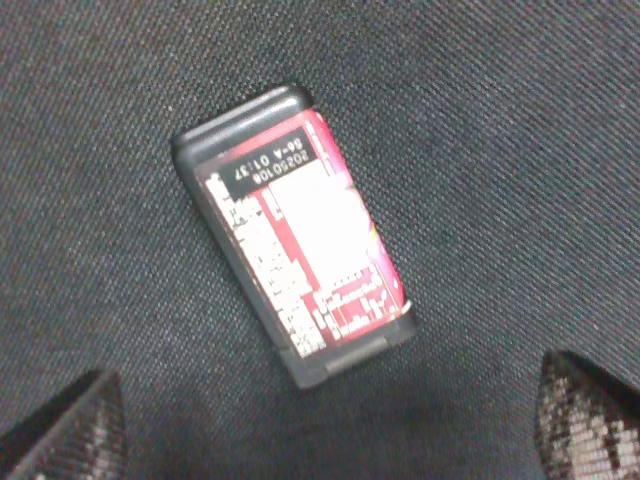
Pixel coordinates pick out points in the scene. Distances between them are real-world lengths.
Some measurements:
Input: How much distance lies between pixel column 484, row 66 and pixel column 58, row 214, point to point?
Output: 14.9 centimetres
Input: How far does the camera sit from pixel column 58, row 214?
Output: 20.8 centimetres
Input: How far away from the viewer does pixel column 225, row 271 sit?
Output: 21.2 centimetres
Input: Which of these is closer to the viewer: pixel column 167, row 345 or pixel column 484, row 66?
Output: pixel column 484, row 66
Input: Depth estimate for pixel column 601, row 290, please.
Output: 21.3 centimetres
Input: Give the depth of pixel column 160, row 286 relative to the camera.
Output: 21.5 centimetres
